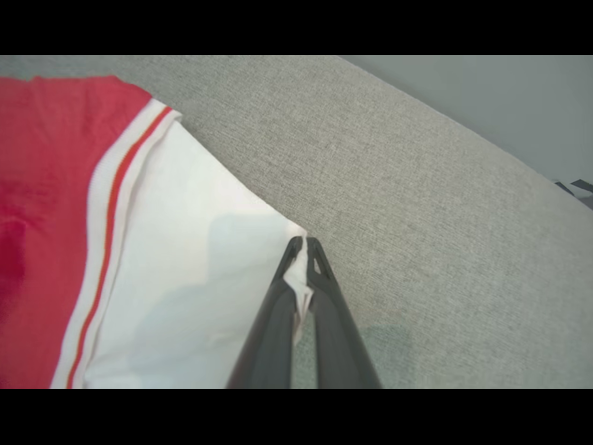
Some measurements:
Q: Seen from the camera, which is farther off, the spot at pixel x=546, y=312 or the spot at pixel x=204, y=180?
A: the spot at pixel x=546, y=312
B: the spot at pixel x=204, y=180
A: A
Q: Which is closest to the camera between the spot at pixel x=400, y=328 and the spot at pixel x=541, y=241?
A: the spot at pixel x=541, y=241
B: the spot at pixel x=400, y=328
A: B
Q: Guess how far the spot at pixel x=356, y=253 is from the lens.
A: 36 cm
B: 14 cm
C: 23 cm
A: B
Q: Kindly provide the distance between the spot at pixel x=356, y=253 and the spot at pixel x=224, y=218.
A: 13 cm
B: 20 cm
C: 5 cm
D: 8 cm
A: D
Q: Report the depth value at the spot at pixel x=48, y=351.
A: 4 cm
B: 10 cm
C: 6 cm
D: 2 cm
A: B
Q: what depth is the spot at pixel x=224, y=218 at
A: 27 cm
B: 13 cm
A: B
